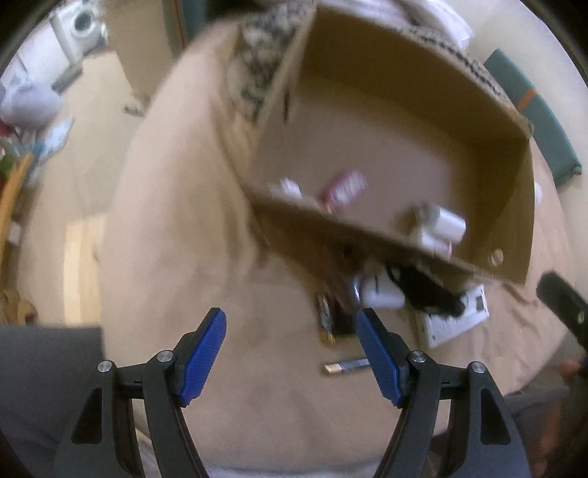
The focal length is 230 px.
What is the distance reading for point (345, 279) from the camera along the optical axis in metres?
0.192

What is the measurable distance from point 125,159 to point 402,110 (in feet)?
1.132

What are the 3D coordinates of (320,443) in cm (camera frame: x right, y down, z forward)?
(2.8, 18.7, 15.8)

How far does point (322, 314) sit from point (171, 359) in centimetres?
14.0

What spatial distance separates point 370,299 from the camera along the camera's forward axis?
188mm

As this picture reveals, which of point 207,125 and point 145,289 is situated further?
point 207,125

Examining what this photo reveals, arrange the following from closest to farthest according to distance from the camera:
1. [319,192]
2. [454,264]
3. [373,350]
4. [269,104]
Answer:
[373,350], [269,104], [454,264], [319,192]

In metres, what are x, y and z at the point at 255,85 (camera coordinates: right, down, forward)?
(-0.041, -0.187, 0.206)

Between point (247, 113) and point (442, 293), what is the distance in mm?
283

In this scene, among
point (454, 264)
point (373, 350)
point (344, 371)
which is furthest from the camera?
point (344, 371)

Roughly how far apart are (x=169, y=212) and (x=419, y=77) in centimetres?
28.8

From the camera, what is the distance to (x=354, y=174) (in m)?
0.205

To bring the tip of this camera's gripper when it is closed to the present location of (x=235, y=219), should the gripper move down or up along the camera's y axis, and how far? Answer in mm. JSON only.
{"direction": "up", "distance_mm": 62}

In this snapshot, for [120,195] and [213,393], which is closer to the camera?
[213,393]

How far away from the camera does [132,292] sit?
16.6cm

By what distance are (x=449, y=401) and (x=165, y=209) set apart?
1.293ft

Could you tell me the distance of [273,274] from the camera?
0.190 m

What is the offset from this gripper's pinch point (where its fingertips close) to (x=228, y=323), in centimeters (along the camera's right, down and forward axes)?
(-5.1, 2.6, 4.5)

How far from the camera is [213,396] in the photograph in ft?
0.517

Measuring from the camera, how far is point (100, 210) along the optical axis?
0.617 metres

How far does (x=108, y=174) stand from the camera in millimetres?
652

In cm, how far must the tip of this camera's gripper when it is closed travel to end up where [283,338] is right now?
6.3

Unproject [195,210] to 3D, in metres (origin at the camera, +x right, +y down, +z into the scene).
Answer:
(-0.088, -0.036, 0.193)

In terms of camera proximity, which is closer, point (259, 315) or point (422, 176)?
point (259, 315)

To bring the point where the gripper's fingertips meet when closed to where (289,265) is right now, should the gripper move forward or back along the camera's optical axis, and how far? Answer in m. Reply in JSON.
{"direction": "forward", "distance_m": 0.064}

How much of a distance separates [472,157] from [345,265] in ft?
0.860

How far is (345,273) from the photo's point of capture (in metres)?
0.195
